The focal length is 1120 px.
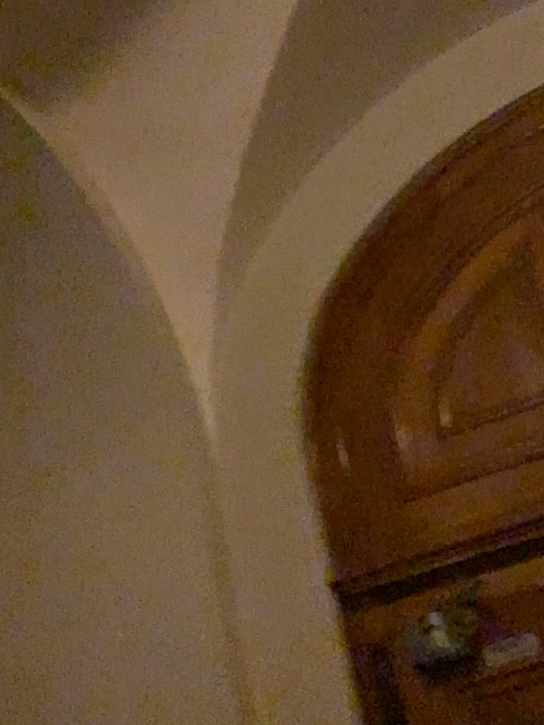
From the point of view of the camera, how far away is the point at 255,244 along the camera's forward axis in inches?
172

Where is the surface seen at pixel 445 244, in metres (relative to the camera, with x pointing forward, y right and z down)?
(4.10, 0.64, -0.43)

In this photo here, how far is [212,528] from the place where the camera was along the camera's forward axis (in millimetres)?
3954

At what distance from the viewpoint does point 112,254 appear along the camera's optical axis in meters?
4.08

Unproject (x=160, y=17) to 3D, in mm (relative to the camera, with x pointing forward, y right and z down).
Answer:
(3730, -379, -1167)

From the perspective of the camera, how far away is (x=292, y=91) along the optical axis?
4089 mm

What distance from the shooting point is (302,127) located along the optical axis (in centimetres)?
429

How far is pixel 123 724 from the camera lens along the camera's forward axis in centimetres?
372

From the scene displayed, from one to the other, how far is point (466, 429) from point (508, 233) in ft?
2.39

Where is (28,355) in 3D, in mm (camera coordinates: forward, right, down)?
(4153, -892, -29)

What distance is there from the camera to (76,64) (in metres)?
3.82

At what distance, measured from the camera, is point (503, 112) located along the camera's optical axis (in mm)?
4118

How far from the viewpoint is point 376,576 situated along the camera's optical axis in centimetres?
379

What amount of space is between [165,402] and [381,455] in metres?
0.80
